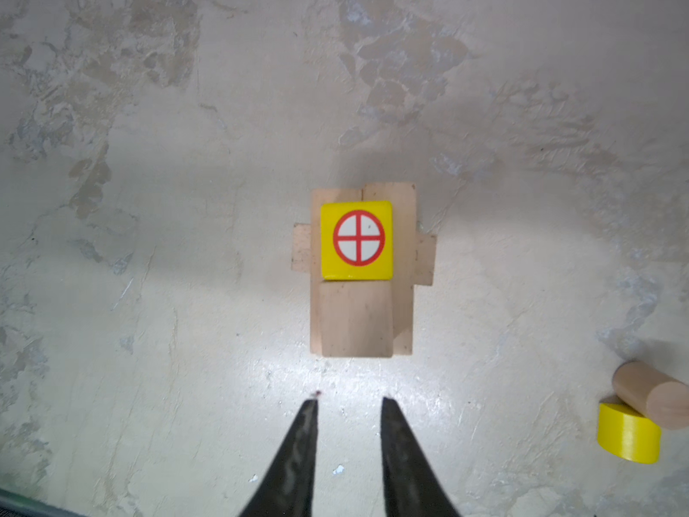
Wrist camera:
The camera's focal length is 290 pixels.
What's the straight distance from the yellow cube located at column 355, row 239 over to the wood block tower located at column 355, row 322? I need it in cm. 3.1
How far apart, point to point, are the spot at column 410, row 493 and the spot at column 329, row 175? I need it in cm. 21.2
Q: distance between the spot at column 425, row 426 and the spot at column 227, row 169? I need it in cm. 26.2
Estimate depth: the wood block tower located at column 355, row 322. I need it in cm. 11.9
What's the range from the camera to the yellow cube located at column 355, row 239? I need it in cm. 11.6
